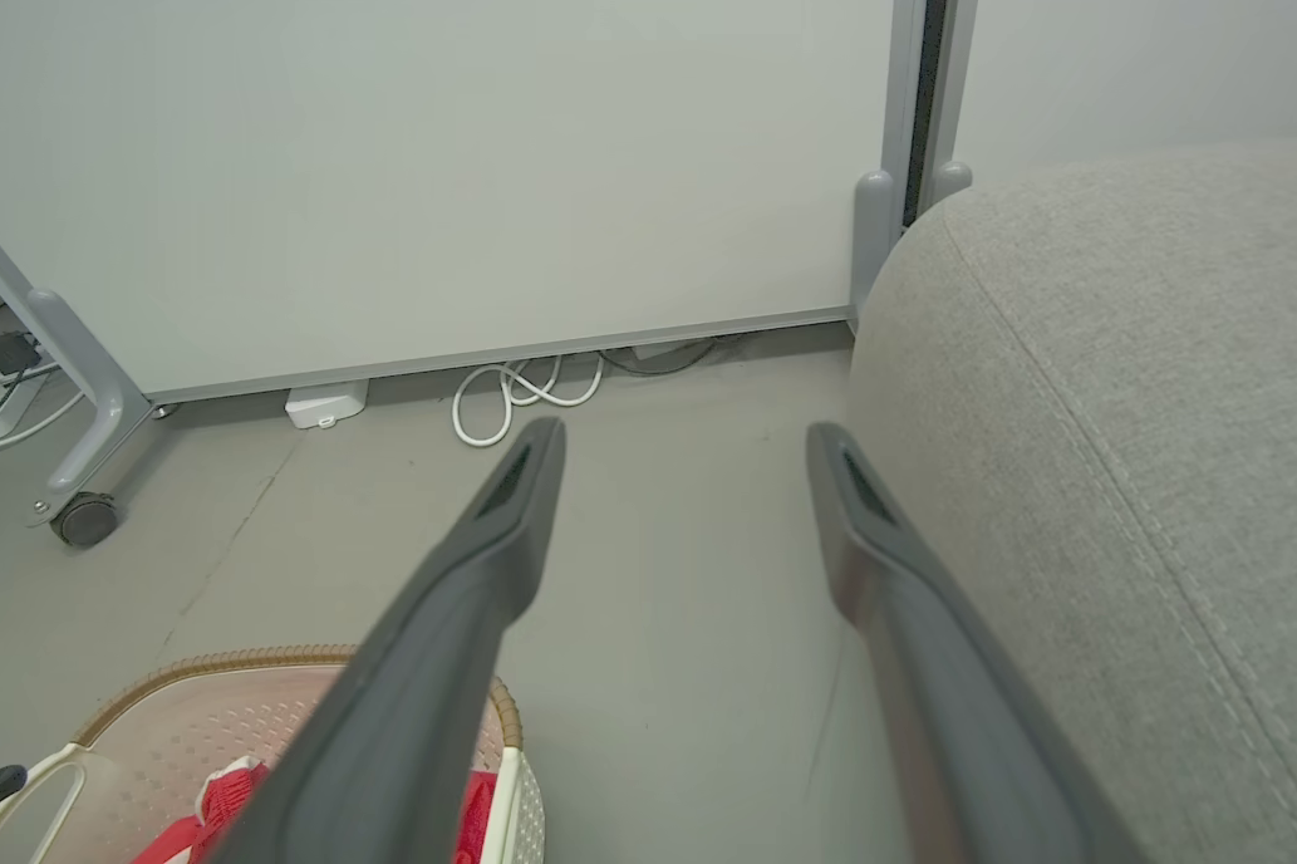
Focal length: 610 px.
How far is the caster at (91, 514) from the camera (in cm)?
63.9
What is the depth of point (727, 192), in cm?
63.2
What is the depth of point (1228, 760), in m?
0.139
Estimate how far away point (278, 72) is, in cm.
53.5
